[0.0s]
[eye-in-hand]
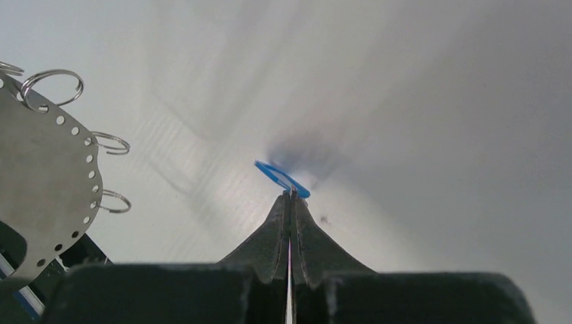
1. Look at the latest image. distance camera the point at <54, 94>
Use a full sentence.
The picture puts the point at <54, 94> at a depth of 25.9 cm.
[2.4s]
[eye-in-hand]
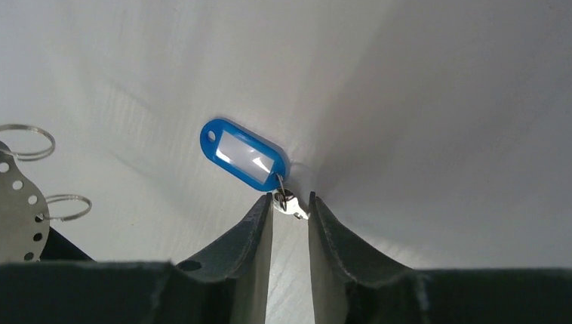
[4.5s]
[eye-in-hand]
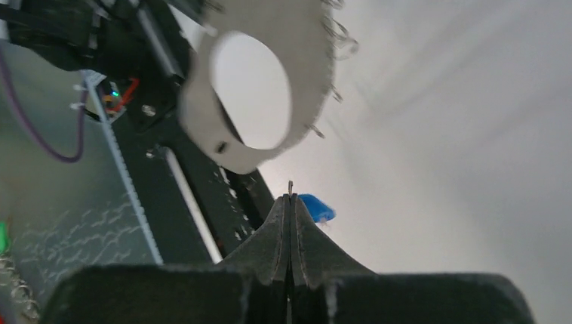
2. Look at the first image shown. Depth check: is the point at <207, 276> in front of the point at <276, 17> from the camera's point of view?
yes
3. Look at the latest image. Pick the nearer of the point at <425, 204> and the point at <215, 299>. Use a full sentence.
In the comparison between the point at <425, 204> and the point at <215, 299>, the closer to the camera is the point at <215, 299>.
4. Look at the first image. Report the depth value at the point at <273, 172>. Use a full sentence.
The range from the camera to the point at <273, 172> is 20.1 cm.
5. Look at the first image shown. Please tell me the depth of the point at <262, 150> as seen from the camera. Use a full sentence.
In camera coordinates, the point at <262, 150> has a depth of 20.5 cm.
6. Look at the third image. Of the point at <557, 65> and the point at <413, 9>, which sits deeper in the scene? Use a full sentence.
Given the point at <557, 65> and the point at <413, 9>, the farther one from the lens is the point at <413, 9>.
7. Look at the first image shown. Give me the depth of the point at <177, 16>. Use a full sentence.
Measured from the camera, the point at <177, 16> is 21.8 cm away.
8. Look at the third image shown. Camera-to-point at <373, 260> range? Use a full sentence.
In camera coordinates, the point at <373, 260> has a depth of 29.4 cm.
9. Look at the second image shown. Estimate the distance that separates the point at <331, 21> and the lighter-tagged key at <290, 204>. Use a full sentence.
The 3D distance between the point at <331, 21> and the lighter-tagged key at <290, 204> comes to 8.3 cm.
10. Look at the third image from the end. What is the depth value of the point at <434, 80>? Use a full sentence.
From the lens, the point at <434, 80> is about 17.0 cm away.
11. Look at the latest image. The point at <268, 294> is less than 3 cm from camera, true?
no
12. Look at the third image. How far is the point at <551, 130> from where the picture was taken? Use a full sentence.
The camera is separated from the point at <551, 130> by 25.6 cm.
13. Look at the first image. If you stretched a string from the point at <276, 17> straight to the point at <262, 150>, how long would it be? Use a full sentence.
The point at <276, 17> and the point at <262, 150> are 8.0 cm apart.
